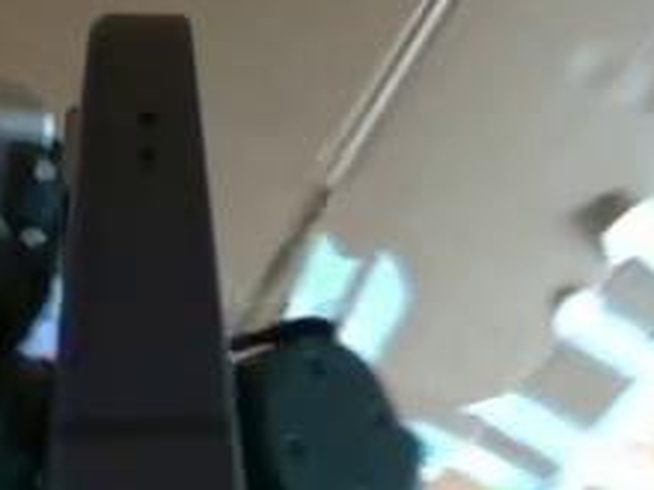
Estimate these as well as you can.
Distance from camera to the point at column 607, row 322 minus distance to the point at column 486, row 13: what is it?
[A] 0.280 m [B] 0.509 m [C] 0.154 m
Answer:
C
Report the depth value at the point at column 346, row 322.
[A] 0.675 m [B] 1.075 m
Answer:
B
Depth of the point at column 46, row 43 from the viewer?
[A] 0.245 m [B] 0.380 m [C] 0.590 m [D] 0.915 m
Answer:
D
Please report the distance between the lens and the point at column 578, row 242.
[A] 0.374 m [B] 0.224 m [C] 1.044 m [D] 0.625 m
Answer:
C
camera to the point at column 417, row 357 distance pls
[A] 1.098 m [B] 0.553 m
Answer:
A
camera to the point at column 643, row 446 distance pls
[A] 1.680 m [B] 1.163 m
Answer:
B
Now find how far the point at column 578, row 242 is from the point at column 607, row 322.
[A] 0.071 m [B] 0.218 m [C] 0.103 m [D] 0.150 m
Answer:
C
